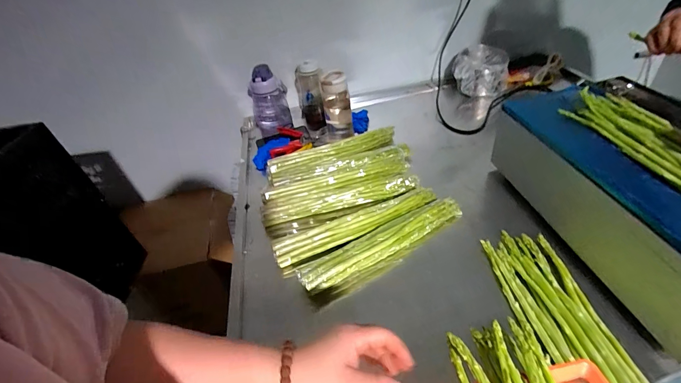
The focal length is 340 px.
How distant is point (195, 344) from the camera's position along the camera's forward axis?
1.099ft

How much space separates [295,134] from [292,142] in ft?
0.12

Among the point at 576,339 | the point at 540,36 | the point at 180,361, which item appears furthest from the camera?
the point at 540,36

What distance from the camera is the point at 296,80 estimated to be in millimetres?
1066

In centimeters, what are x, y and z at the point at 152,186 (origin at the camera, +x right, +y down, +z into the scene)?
(-69.8, -1.7, 124.6)

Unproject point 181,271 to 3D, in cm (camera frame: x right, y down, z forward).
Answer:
(-47.8, 24.1, 101.1)

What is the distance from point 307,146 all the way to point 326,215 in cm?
27.1

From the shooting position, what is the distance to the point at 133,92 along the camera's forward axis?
88.5cm

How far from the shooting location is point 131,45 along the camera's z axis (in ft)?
2.35

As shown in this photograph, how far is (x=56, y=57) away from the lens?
81.1 cm

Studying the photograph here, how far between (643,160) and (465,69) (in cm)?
62.7

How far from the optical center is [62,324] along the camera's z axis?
24.0cm

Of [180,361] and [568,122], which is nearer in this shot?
[180,361]

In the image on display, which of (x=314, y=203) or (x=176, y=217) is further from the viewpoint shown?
(x=176, y=217)

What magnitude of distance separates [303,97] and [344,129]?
213mm

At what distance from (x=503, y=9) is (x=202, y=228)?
48.79 inches

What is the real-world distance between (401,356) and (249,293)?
84.3 cm

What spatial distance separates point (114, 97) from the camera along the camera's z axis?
901 millimetres

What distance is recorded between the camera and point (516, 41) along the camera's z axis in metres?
1.18

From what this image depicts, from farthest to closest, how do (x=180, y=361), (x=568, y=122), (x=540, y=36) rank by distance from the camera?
(x=540, y=36), (x=568, y=122), (x=180, y=361)

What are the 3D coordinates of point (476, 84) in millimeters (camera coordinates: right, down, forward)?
(433, -341, 1073)

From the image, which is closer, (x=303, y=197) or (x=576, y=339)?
(x=576, y=339)

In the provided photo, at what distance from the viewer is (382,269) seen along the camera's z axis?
66.9 cm
